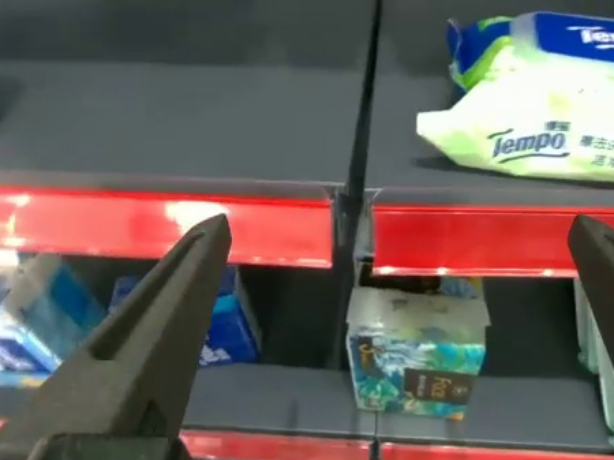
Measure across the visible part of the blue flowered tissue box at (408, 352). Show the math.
Actual span ≈ 13.4 cm
Edge pixels: (349, 351), (484, 354)
Span in pixels = √((484 − 349)² + (354 − 351)²) = 135 px
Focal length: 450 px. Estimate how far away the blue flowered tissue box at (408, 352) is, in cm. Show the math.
Distance from the camera = focal length × actual span / span in pixels = 450 × 13.4 / 135 = 44.7 cm
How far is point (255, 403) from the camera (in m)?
0.601
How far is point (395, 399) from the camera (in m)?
0.540
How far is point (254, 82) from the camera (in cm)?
32.1
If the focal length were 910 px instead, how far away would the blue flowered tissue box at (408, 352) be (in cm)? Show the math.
Distance from the camera = focal length × actual span / span in pixels = 910 × 13.4 / 135 = 90.3 cm
